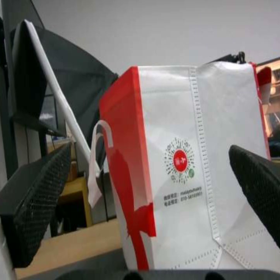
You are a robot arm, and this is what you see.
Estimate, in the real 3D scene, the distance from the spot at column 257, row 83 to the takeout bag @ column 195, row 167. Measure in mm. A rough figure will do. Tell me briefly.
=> ~158 millimetres
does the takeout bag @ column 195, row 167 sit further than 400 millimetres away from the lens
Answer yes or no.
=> No
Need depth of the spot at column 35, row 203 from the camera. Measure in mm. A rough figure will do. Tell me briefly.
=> It's 78 millimetres away.
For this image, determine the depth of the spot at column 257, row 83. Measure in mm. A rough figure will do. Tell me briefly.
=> Looks like 311 millimetres.
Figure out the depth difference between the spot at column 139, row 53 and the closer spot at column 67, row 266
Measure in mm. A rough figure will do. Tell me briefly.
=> Estimated 1995 millimetres.
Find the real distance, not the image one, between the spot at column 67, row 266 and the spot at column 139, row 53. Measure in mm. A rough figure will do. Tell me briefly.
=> Roughly 2297 millimetres.
